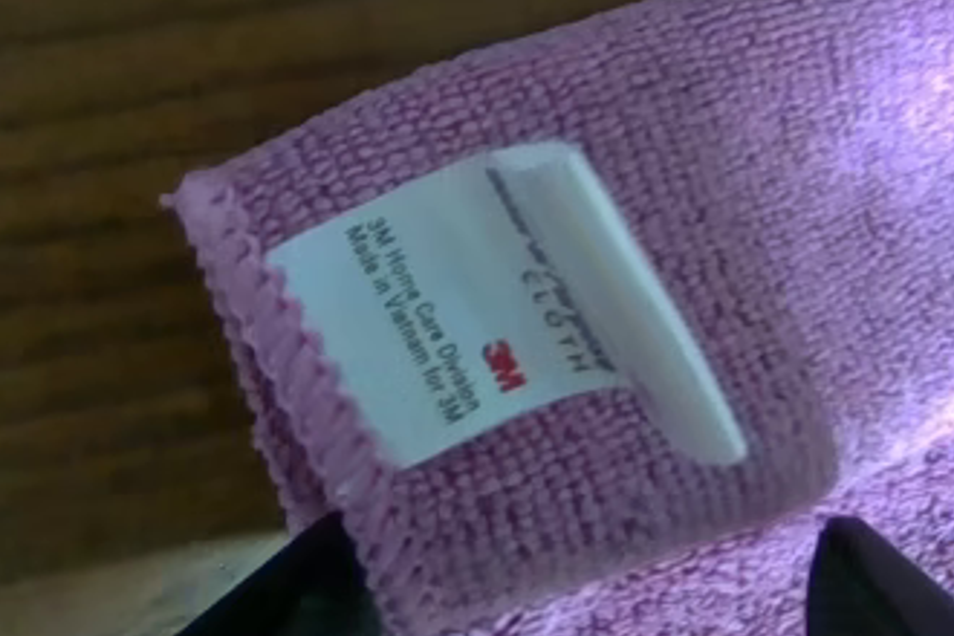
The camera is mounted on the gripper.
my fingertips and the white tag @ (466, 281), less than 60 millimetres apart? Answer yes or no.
yes

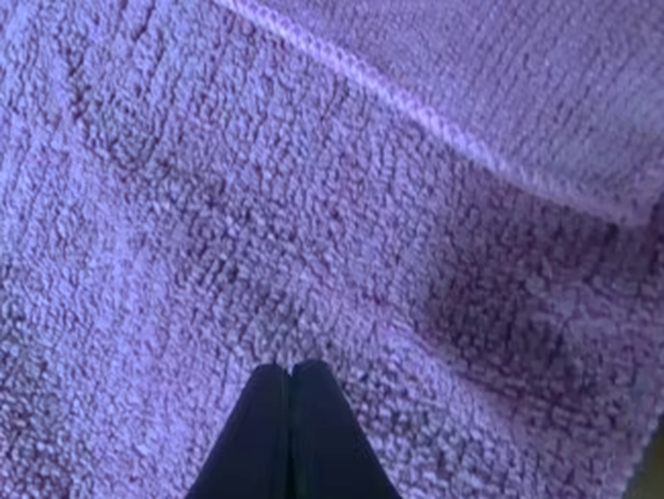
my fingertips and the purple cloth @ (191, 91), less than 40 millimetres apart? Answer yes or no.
no

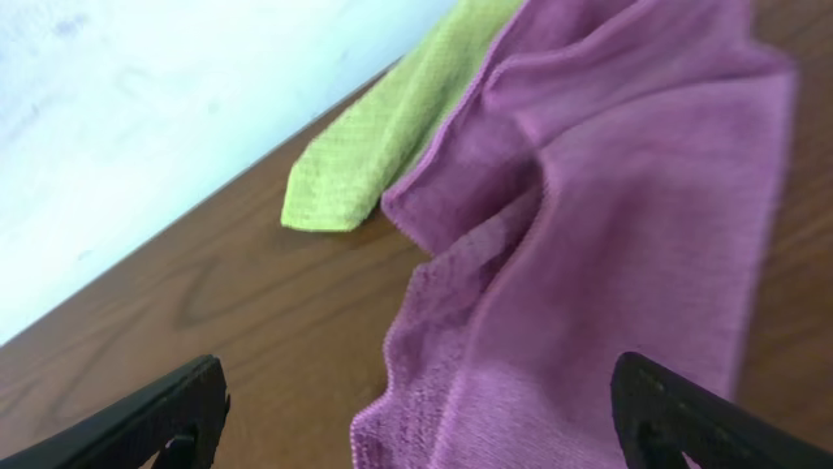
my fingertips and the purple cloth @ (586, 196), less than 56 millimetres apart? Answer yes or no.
no

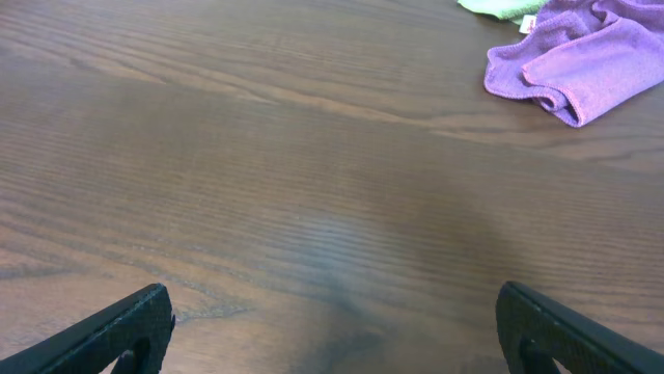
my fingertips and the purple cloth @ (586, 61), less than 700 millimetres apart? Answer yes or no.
yes

